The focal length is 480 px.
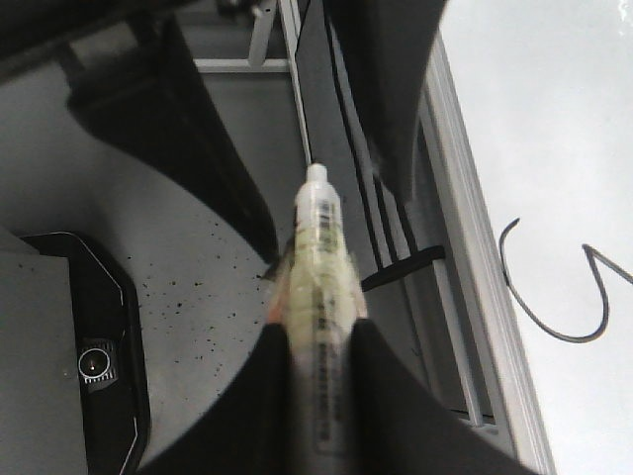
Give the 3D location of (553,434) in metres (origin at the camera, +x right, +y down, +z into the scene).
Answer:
(0.129, 0.115, 0.271)

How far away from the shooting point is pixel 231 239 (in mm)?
1103

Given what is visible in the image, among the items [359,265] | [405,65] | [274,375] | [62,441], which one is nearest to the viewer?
[274,375]

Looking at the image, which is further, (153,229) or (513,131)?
(153,229)

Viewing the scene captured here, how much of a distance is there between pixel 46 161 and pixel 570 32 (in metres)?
1.072

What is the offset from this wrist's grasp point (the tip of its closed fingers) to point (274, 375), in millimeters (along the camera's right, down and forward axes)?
(-9, -5, -30)

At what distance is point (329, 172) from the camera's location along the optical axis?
63.2 centimetres

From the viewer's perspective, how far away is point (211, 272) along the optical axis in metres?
1.071

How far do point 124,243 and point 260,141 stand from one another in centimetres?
39.2

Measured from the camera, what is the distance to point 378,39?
0.105 meters

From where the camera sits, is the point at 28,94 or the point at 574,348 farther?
the point at 28,94

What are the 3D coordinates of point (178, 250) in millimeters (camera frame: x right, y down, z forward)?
(-313, 52, 1069)

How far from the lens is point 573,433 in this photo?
264mm

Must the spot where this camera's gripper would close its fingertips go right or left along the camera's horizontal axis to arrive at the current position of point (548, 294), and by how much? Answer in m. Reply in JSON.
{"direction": "right", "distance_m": 0.128}

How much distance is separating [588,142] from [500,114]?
54 millimetres

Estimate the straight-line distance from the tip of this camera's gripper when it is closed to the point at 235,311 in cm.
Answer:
97.3

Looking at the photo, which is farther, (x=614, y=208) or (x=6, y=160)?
(x=6, y=160)

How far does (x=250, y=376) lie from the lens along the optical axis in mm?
87

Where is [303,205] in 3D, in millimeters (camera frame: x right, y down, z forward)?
(-5, -6, 141)

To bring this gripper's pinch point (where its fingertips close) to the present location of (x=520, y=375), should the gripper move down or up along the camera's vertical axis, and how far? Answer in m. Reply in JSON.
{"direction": "down", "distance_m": 0.054}

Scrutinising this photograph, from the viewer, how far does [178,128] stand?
10.6 cm

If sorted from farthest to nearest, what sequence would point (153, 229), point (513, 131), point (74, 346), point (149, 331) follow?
1. point (153, 229)
2. point (149, 331)
3. point (74, 346)
4. point (513, 131)

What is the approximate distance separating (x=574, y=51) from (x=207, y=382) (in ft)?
3.027

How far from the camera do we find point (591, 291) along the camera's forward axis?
0.262 metres

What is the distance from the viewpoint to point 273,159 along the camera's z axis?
1171 millimetres

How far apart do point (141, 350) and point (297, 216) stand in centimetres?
94.2

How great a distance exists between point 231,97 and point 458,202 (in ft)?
3.196
